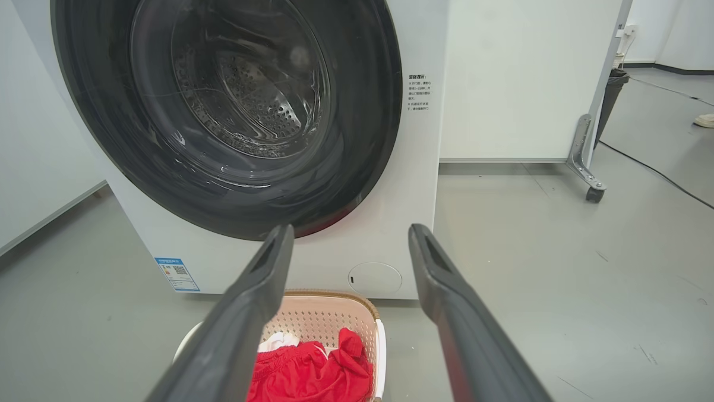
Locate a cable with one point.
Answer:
[691,195]

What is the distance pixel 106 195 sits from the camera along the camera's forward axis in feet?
4.467

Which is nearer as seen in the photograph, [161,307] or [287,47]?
[287,47]

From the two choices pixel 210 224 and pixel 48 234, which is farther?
pixel 48 234

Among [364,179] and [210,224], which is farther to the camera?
[210,224]

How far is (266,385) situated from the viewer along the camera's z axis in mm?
445

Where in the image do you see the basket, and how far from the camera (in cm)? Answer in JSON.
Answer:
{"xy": [325, 322], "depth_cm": 52.2}

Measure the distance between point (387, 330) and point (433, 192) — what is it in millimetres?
299

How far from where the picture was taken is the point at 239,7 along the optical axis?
406 mm

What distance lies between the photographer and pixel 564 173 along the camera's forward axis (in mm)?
1093

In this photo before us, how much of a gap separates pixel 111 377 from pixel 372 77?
2.456ft

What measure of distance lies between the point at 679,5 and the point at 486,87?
2579 mm

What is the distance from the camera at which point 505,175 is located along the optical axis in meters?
1.122

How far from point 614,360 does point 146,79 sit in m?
0.905

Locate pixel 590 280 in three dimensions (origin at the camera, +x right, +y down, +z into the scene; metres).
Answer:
(0.533, 0.182, 0.642)

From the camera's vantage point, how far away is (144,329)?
0.662m

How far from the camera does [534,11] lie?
0.835 metres

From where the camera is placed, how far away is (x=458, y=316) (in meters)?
0.071

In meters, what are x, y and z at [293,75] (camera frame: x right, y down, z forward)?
(-0.093, -0.184, 0.450)
